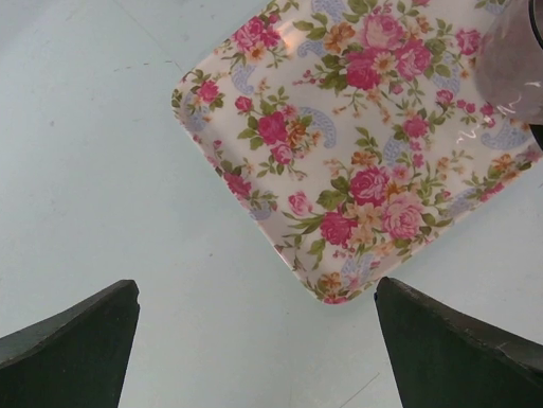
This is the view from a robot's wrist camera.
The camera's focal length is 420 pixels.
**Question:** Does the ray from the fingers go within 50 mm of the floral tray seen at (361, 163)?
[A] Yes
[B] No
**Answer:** B

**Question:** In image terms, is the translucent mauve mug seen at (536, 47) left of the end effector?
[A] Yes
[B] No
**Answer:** B

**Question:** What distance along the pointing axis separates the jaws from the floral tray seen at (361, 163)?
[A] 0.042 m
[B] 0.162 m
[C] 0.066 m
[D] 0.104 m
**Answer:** B

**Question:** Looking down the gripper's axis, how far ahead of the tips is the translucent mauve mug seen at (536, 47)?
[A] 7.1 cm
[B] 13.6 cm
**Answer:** B

